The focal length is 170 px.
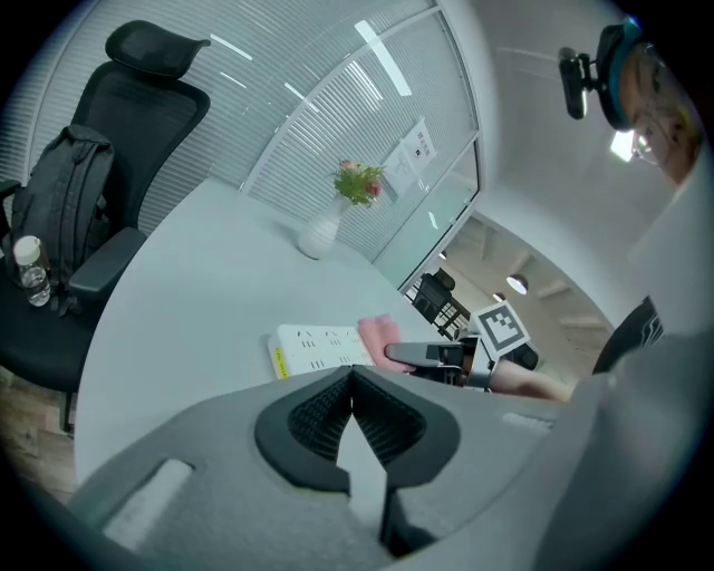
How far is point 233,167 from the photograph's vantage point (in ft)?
1.72

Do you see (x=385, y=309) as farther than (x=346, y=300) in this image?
Yes

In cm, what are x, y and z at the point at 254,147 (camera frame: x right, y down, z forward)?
(-41.9, -56.1, 52.0)

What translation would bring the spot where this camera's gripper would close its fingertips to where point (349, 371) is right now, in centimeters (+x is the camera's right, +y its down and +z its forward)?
(-1.2, 0.1, -1.4)

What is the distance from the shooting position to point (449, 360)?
192 mm

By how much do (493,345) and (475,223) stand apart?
4.68 m

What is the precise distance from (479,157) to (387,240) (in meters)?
1.62

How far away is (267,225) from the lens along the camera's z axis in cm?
47.6

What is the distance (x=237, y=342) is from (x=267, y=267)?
0.18 metres

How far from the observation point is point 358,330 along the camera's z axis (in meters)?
0.27

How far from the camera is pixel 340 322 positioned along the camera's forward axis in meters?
0.32

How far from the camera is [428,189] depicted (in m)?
1.29

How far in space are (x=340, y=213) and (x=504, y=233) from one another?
2595 millimetres

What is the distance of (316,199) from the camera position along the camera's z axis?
0.83m

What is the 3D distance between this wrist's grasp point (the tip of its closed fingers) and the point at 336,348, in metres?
0.10

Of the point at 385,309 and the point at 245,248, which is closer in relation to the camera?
the point at 245,248

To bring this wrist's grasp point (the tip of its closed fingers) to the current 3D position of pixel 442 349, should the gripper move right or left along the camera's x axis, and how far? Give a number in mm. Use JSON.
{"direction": "right", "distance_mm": 105}

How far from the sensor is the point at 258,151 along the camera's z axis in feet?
1.76

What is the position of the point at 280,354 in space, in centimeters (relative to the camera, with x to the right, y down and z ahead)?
(-7.4, 7.0, 14.9)

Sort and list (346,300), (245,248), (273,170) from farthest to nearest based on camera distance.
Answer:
(273,170) > (346,300) > (245,248)

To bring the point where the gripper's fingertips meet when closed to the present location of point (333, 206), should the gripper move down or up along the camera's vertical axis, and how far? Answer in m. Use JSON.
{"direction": "up", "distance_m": 0.272}

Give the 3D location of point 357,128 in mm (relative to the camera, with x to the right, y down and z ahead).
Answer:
(6, -805, 694)

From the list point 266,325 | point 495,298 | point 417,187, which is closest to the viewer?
point 266,325

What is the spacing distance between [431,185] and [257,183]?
1338 mm

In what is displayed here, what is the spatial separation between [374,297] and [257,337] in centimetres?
45.7

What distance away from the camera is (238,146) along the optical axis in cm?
47.9

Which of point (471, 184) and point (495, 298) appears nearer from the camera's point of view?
point (471, 184)
